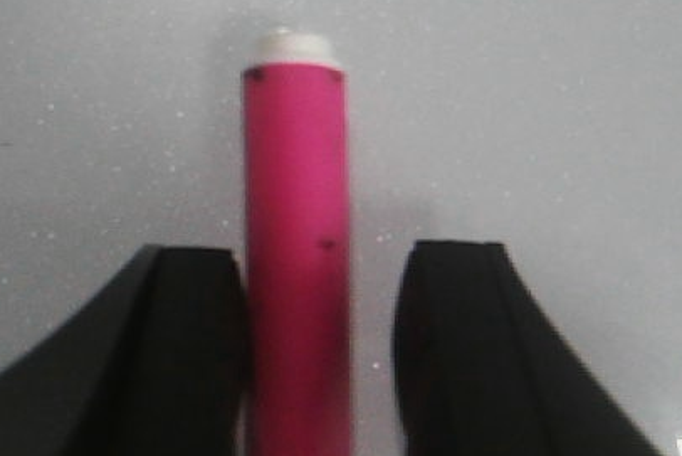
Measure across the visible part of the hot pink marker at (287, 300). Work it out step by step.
Actual size: about 1.3 cm
Endpoints: (249, 300), (349, 300)
Apparent size = 349 - 249 = 100 px
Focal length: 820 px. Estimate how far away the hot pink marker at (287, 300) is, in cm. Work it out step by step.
Depth = focal length * actual size / apparent size = 820 * 1.3 / 100 = 10.7 cm
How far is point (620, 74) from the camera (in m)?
0.13
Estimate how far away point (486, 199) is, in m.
0.12
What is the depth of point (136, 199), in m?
0.13
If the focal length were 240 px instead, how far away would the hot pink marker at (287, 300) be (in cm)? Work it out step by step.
Depth = focal length * actual size / apparent size = 240 * 1.3 / 100 = 3.1 cm
